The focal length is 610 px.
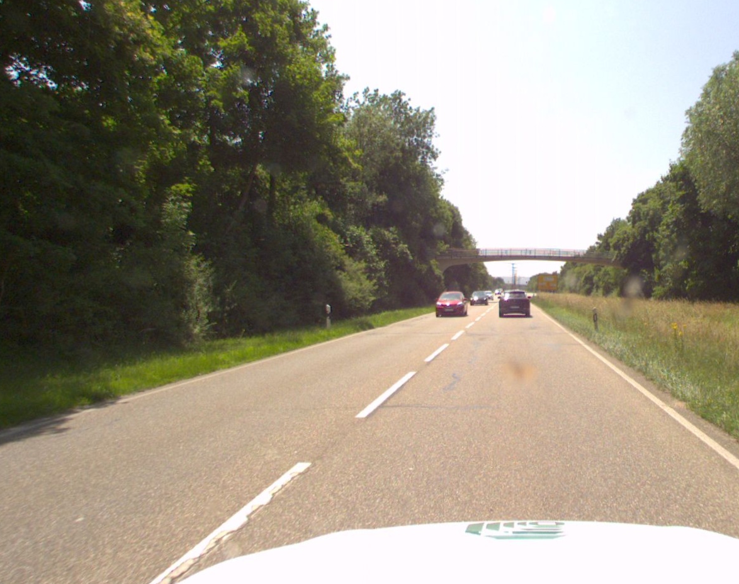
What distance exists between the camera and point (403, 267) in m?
54.4

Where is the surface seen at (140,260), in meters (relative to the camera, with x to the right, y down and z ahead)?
(-6.20, -0.89, 19.26)

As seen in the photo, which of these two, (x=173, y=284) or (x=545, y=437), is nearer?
(x=545, y=437)

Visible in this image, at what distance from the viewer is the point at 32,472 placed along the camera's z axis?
6037 mm

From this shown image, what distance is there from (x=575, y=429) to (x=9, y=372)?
454 inches

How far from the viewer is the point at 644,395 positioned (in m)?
7.95

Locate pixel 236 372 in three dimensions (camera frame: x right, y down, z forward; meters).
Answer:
(-2.36, 1.52, 12.47)

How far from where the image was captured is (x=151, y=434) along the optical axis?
7.34m

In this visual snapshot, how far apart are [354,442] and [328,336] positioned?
1392 cm

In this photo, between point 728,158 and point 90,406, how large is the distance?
92.9 ft

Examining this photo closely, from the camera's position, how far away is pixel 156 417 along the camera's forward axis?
27.0 feet

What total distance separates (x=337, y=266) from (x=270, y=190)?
16.8 feet

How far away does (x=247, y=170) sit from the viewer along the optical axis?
3375 centimetres

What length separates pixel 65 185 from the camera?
47.7 feet

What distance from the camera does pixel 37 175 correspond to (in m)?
13.9

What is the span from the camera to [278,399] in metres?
9.16

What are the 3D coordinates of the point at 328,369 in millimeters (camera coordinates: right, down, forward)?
(-681, 1501, 12524)

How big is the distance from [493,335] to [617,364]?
9015 millimetres

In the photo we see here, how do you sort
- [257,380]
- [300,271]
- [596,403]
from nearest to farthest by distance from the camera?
[596,403] < [257,380] < [300,271]

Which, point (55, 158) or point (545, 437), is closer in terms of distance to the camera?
point (545, 437)

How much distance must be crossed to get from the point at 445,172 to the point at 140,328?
4667 cm

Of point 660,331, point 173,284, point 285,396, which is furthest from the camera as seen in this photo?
point 173,284

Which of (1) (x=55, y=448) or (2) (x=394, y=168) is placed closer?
(1) (x=55, y=448)
